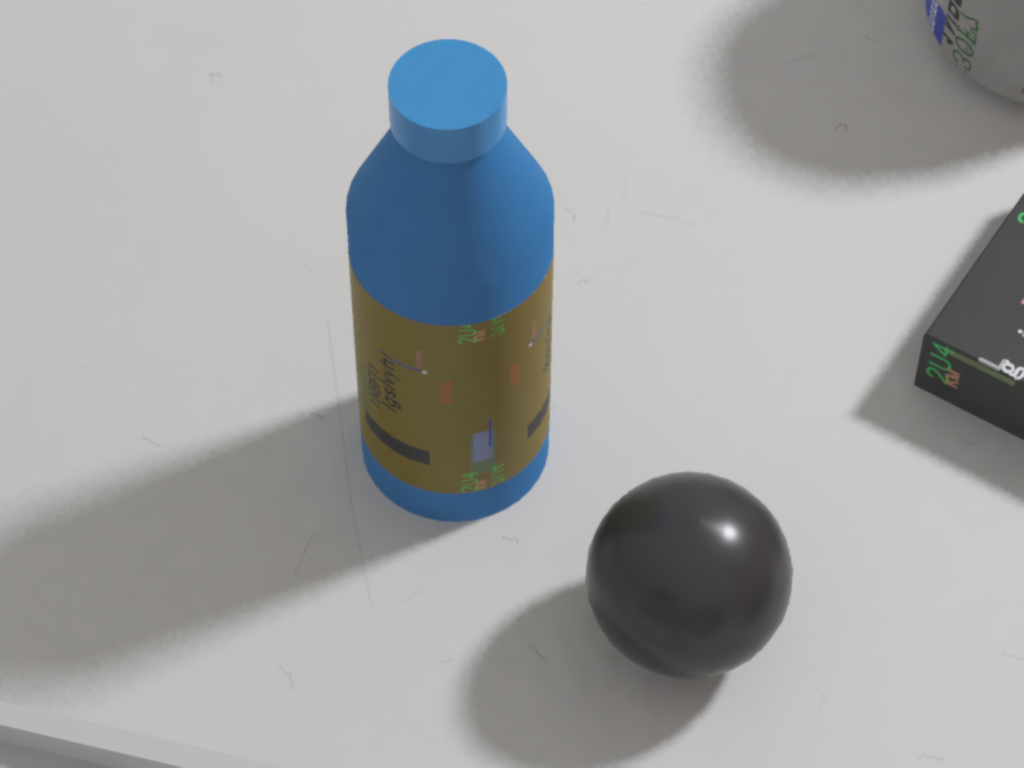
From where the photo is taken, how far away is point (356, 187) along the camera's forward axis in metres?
0.778

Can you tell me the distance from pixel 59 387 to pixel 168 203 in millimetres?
75

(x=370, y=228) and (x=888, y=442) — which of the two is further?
(x=888, y=442)

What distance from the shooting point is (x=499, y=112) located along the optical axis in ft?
2.430

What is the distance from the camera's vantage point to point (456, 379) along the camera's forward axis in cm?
80.0

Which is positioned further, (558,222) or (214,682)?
(558,222)

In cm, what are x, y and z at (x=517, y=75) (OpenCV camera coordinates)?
(0.2, -9.9, 95.6)

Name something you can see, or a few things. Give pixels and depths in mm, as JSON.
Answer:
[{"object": "ball", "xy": [689, 575], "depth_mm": 786}]

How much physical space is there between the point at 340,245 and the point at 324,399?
0.190 ft

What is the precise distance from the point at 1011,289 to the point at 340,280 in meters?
0.202

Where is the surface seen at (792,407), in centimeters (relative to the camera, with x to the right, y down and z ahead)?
(8.3, 0.7, 88.2)

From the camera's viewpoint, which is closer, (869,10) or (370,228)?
(370,228)

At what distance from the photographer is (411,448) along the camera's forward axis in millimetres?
831

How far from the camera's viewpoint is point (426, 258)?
0.763 m

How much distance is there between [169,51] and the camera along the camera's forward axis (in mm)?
962

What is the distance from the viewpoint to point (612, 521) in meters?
0.804

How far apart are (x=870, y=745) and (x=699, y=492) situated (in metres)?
0.087

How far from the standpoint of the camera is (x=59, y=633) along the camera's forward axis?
83.6 cm
